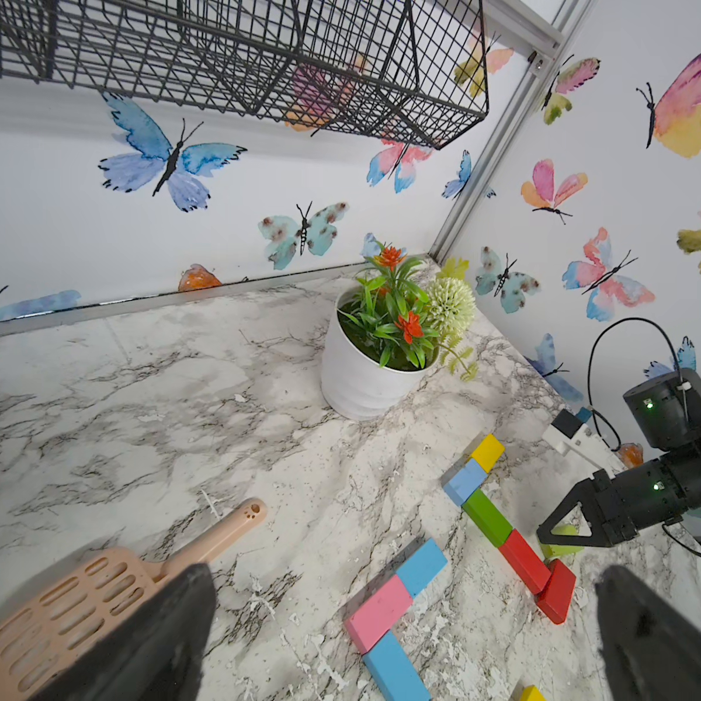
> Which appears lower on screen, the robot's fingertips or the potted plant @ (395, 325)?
the robot's fingertips
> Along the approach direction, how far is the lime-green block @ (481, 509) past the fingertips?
280 mm
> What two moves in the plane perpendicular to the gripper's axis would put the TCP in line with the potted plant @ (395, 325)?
left by 7 mm, down by 61 mm
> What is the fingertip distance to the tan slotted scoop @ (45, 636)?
293 mm
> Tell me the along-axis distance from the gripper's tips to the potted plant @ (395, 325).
297 mm
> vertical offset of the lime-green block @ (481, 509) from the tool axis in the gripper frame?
down by 276 mm
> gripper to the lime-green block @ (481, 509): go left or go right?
right
